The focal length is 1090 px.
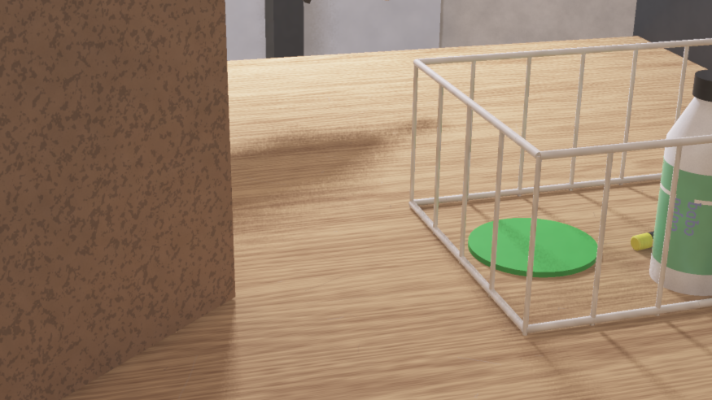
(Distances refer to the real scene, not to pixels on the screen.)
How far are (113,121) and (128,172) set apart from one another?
0.032 metres

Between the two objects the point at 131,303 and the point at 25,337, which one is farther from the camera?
the point at 131,303

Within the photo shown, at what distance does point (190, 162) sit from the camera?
24.64 inches

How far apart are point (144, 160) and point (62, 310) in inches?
3.60

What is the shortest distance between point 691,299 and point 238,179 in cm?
37.2

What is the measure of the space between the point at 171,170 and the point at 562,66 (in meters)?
0.701

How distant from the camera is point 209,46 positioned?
617 mm

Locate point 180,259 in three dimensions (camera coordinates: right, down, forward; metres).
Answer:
(-0.103, 0.035, 0.638)

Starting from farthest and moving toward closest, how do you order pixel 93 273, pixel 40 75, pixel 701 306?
pixel 701 306 → pixel 93 273 → pixel 40 75

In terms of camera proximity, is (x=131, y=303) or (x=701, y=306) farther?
(x=701, y=306)

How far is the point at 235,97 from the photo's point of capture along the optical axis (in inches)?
43.04

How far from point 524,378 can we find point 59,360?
254mm

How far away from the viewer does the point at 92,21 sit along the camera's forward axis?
1.771ft

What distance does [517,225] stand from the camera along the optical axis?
795 millimetres

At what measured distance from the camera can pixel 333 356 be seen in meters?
0.628

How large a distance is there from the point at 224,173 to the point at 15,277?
0.159 meters

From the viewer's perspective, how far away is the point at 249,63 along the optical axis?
1.209 m

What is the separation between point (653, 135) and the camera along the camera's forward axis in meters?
0.999

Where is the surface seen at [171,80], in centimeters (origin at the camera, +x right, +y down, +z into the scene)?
(-10.1, -6.6, 59.7)

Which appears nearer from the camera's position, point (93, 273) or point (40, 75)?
point (40, 75)

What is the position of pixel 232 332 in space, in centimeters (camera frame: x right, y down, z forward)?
(-7.4, 8.0, 65.3)

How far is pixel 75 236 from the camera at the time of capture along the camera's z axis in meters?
0.563

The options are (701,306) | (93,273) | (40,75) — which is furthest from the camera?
(701,306)
